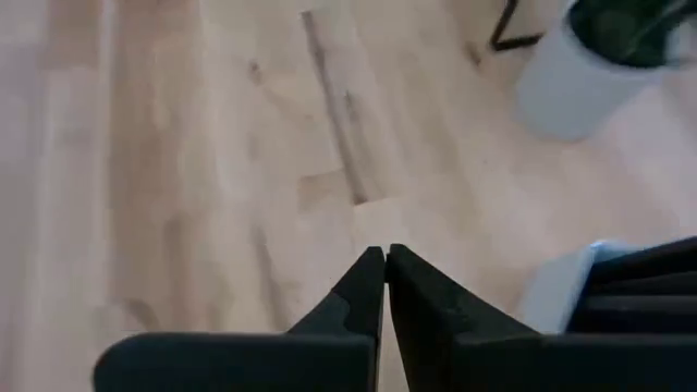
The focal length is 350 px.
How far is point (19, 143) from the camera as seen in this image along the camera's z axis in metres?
0.268

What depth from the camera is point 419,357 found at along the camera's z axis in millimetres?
74

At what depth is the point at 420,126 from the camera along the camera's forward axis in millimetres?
280

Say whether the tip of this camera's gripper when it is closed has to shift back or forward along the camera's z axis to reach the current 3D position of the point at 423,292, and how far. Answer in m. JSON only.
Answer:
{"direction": "back", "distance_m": 0.036}

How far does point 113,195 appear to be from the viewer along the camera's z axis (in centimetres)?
25.4

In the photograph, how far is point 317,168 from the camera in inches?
10.43

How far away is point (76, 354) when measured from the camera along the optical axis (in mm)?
214

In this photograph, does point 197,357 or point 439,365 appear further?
point 439,365

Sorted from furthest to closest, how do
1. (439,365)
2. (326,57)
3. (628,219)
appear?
1. (326,57)
2. (628,219)
3. (439,365)

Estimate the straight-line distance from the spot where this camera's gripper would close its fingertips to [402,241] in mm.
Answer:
139

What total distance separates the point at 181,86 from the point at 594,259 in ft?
1.034

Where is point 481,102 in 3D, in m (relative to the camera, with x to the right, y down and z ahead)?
(0.109, -0.079, 0.290)

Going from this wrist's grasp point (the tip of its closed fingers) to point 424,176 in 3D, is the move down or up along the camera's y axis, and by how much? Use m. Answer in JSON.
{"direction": "up", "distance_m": 0.035}

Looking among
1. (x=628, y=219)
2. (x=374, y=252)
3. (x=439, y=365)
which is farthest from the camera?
(x=628, y=219)

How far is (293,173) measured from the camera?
0.263 m

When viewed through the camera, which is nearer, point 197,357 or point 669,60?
point 197,357

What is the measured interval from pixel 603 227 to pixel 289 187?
0.229 m

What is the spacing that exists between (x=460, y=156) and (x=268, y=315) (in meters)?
0.180

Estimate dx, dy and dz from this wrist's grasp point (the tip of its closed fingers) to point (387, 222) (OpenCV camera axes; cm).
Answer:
(1.6, -0.1, 14.1)

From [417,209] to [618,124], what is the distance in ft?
0.607

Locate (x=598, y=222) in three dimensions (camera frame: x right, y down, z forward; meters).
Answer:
(0.179, 0.017, 0.252)

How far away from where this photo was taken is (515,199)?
0.258m

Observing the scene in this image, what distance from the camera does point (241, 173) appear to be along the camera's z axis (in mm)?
262

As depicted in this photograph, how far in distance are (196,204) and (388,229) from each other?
0.138 meters

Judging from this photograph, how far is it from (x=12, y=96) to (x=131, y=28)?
0.108 metres

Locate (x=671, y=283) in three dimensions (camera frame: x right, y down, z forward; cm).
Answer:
(13.6, 3.6, 14.8)
